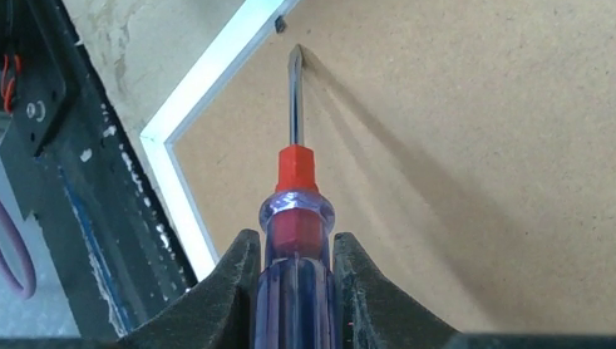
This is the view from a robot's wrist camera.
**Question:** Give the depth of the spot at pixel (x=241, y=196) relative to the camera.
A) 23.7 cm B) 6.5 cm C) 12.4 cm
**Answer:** A)

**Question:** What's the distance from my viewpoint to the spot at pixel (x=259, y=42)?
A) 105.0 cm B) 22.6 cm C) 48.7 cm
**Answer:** B)

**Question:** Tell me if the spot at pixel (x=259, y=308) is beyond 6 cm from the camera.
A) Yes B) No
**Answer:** A)

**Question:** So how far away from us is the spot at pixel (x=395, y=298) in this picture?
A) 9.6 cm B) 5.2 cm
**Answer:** A)

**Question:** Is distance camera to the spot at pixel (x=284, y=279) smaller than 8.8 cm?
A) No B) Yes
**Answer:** A)

